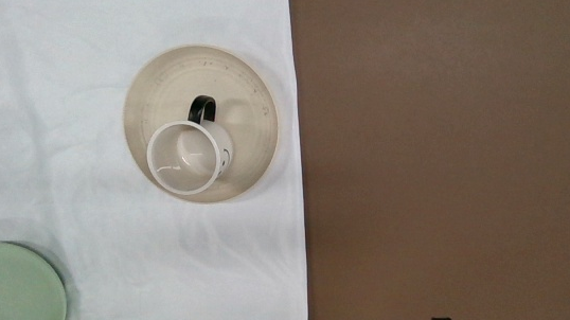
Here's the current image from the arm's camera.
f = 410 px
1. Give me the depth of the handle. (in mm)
533 mm
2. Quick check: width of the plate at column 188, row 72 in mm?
223 mm
